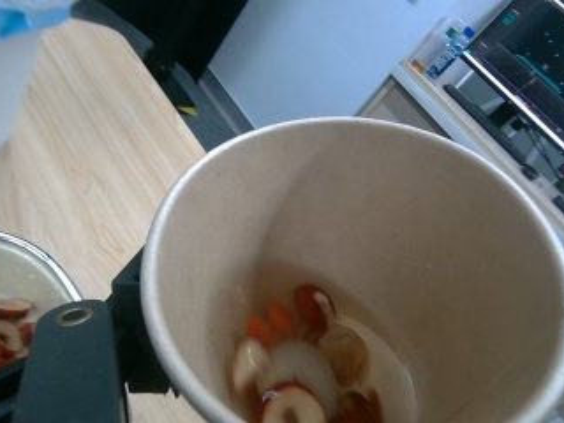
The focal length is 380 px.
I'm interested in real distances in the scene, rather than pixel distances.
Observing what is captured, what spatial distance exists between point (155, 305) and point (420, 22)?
1.481m

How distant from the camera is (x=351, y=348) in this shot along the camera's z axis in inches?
4.92

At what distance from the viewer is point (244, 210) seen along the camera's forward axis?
0.102 metres

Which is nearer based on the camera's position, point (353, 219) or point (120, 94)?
point (353, 219)

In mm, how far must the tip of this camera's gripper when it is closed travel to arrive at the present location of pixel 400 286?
31

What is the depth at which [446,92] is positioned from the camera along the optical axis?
1.474m

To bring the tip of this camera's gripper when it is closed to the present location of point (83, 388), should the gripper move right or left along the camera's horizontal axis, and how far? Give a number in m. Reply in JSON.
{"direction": "left", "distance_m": 0.040}

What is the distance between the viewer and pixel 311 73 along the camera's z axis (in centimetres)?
157.2

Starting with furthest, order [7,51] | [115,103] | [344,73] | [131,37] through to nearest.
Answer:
[131,37], [344,73], [115,103], [7,51]

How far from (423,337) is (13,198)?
1.160 ft

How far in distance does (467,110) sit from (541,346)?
1642mm

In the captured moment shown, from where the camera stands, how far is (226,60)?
1841 mm

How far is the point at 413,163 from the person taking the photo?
0.098 m

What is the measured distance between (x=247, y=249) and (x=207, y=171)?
0.034 m

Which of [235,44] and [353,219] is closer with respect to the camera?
[353,219]

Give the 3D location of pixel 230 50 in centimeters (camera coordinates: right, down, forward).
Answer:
(-24.5, -76.5, 181.9)

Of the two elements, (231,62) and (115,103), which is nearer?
(115,103)

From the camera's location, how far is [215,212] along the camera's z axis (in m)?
0.093

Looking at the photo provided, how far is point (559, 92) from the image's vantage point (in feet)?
4.682

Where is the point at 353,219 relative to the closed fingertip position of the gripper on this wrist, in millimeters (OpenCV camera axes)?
(10, -6, 10)

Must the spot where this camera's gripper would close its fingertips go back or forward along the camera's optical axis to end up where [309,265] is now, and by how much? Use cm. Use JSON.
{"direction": "forward", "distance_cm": 2.3}

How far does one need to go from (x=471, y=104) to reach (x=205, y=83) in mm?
1254

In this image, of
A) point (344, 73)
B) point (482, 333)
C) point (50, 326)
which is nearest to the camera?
point (50, 326)

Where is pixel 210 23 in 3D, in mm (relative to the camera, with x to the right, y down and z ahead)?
(-273, -722, 1477)

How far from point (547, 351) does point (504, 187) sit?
0.116 feet

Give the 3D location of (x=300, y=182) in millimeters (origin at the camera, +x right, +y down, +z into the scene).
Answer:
(6, -9, 112)

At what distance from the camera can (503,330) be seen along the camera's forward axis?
79 millimetres
